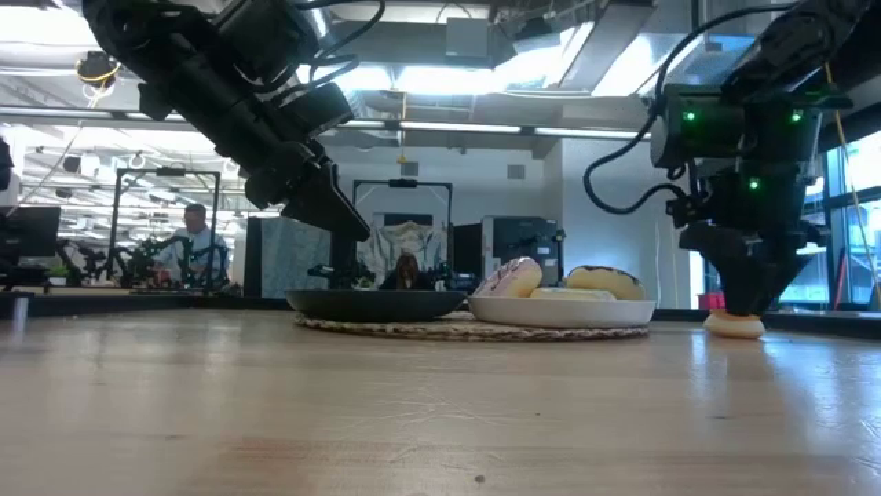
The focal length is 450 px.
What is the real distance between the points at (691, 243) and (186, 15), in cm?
46.0
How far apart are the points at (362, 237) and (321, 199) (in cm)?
5.1
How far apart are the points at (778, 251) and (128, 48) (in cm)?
61.3
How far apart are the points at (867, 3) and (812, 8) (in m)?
0.051
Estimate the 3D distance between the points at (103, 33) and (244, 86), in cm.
11.1
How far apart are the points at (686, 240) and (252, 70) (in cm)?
40.6
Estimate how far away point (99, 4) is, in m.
0.365
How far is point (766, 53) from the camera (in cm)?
38.1
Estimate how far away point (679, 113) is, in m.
0.398
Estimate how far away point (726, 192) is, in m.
0.426
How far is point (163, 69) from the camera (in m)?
0.389
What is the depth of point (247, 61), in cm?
37.5
